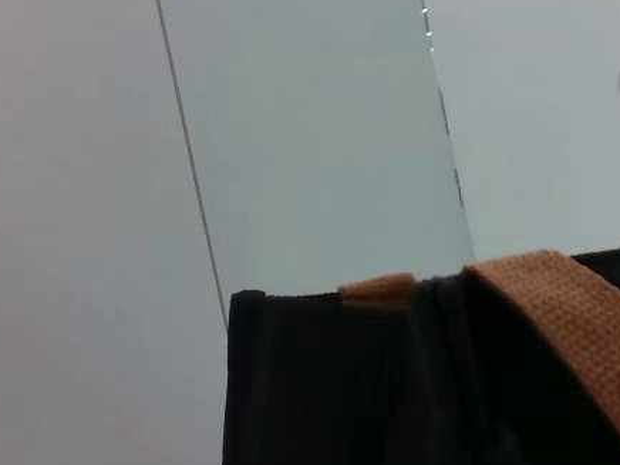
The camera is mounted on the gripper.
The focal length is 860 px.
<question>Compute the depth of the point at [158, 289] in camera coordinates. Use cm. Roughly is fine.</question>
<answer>Roughly 62 cm.</answer>
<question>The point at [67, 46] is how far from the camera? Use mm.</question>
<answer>Approximately 580 mm.</answer>
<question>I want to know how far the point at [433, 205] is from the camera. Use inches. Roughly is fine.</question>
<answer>37 in from the camera.</answer>
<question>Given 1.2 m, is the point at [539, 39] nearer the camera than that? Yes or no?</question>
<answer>yes</answer>
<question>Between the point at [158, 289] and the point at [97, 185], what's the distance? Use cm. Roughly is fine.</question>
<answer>That's roughly 9 cm.</answer>
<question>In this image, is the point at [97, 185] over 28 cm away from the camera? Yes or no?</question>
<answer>yes</answer>
